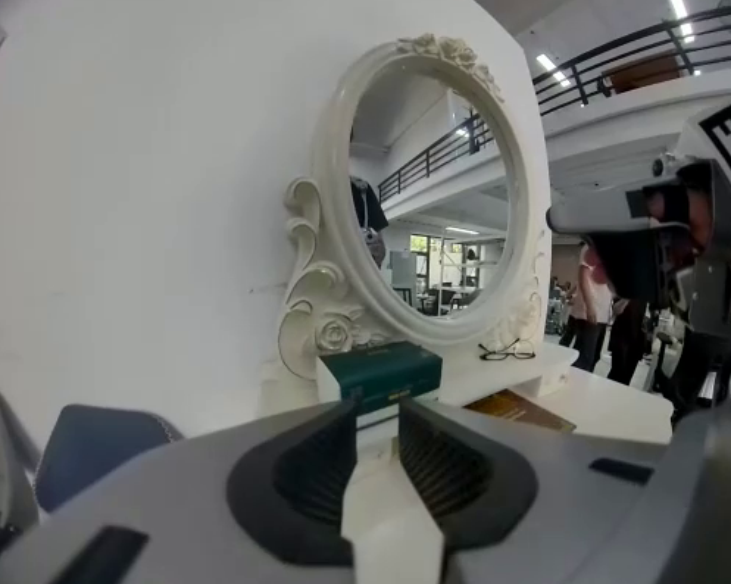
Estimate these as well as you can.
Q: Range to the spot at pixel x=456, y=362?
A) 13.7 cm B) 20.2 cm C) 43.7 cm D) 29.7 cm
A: C
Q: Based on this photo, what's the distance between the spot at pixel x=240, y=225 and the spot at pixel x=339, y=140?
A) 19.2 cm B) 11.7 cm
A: A
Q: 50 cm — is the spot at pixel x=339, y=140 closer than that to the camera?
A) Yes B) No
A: A
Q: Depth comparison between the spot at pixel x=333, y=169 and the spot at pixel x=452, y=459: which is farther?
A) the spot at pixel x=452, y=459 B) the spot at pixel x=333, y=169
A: B
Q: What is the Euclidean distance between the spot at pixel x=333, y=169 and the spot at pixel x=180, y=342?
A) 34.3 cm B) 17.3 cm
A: A
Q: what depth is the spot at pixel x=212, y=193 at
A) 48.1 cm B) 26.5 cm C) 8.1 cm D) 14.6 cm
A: B
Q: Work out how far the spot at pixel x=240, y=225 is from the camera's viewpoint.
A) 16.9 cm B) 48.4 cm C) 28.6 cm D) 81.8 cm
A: C
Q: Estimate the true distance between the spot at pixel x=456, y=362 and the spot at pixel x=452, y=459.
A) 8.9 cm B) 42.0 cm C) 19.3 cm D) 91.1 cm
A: B
